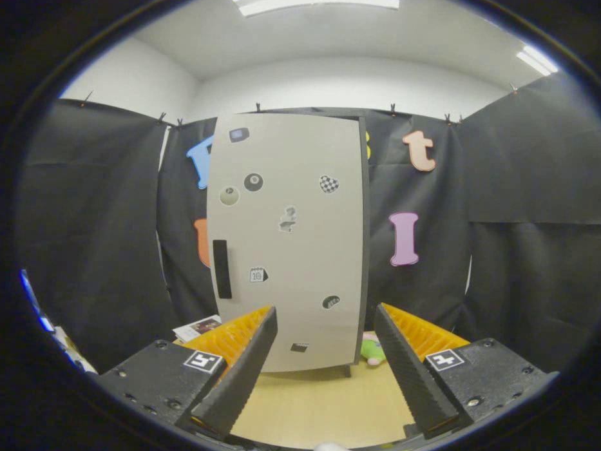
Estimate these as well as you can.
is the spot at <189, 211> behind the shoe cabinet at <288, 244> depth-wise yes
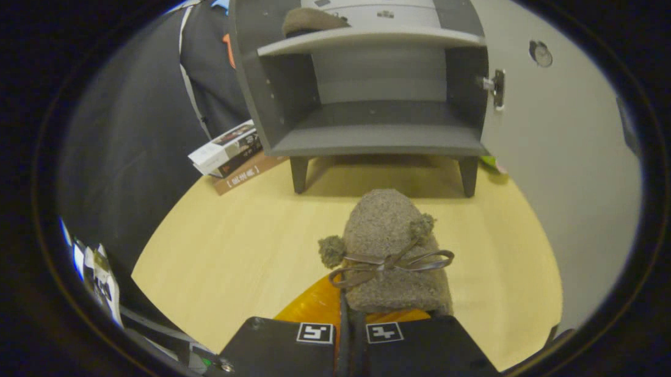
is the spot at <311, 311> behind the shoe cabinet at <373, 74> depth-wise no
